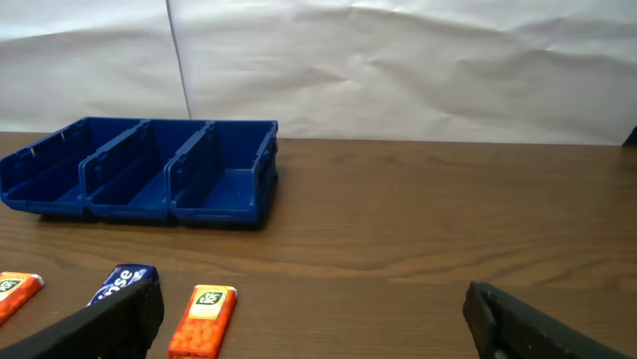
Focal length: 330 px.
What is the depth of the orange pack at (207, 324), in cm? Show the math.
Real size ~ 3.7 cm
Edges: (182, 316), (225, 331)
Apparent size = sqrt((225 - 182)**2 + (331 - 316)**2) = 46 px
Distance from the camera = focal length * real size / apparent size = 330 * 3.7 / 46 = 26.5 cm
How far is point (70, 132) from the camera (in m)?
0.427
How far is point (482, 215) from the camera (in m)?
0.398
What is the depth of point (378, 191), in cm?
44.3
